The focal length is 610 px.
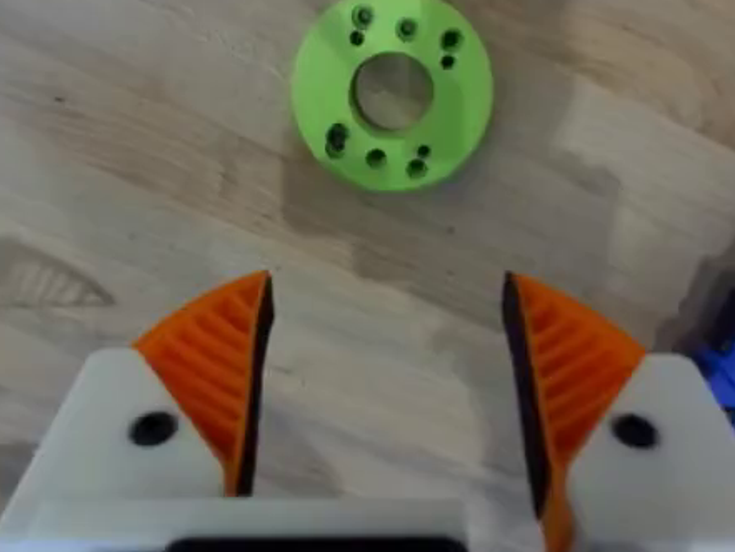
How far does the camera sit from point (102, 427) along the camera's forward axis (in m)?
0.148

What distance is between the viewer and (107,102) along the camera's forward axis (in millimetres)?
292

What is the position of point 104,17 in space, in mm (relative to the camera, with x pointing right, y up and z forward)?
(-118, 117, 276)

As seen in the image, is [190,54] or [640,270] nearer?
[190,54]

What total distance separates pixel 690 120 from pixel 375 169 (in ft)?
0.497

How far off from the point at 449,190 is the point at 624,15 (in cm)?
11.0

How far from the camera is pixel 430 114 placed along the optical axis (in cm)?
26.8

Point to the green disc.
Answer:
[394, 87]

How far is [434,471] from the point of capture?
1.262 feet

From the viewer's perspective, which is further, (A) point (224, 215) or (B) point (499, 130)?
(A) point (224, 215)

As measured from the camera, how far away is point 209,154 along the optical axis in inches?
11.83

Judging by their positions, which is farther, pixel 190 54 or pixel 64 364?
pixel 64 364

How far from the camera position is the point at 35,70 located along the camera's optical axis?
28.7 cm

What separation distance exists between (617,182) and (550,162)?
0.035 m

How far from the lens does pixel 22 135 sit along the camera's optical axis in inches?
11.85

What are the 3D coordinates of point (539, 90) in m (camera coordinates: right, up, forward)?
(0.080, 0.087, 0.281)

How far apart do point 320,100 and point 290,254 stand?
0.087 m

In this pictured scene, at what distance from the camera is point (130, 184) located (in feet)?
1.014
